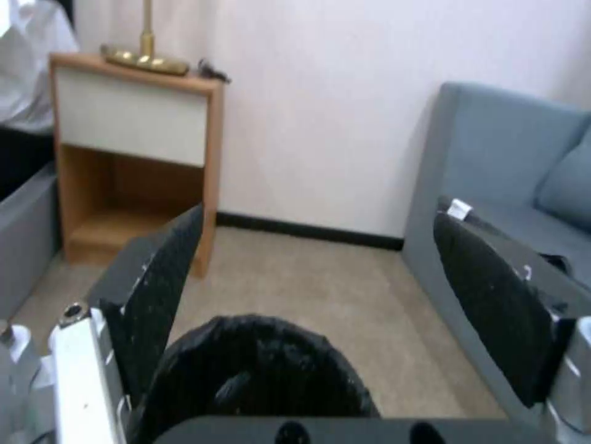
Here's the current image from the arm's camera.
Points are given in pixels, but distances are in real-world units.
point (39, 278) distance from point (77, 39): 60 cm
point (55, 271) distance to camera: 82 cm
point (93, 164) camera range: 94 cm
